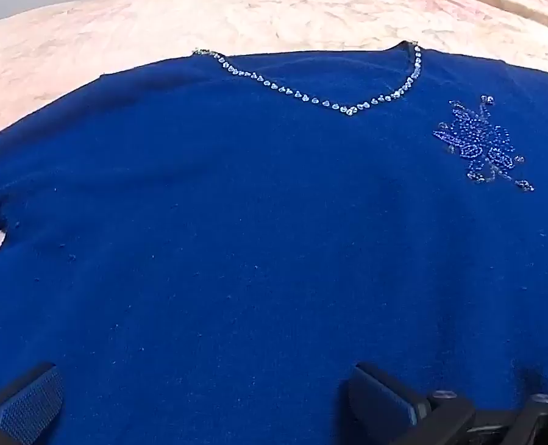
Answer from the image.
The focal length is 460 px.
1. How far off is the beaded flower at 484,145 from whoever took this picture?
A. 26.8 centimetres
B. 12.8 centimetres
A
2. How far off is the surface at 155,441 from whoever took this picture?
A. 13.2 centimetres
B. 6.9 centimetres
A
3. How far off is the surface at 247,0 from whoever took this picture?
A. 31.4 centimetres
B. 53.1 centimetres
B
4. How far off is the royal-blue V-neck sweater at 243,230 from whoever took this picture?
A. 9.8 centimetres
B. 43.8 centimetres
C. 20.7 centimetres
C
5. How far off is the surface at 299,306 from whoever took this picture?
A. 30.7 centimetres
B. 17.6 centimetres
B
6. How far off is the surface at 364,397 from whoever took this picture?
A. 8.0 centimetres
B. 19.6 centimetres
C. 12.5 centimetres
C
